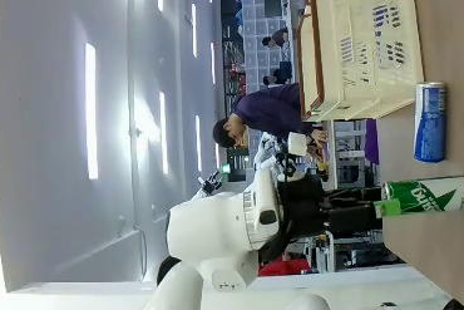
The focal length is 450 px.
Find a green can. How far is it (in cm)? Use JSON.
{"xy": [425, 197], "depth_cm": 64.1}
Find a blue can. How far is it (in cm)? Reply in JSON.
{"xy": [432, 122], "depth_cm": 71.4}
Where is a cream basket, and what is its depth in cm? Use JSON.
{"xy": [360, 49], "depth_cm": 80.5}
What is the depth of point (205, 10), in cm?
616.1
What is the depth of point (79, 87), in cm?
298.1
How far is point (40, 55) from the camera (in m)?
2.391
